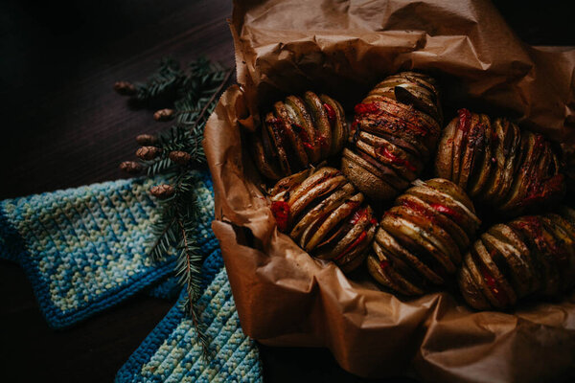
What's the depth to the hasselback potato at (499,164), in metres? 0.321 metres
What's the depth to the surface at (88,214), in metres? 0.383 metres
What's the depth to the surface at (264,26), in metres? 0.349 metres
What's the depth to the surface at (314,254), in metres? 0.318 metres
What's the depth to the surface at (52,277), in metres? 0.375 metres
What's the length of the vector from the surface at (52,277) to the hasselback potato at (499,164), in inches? 13.3 inches
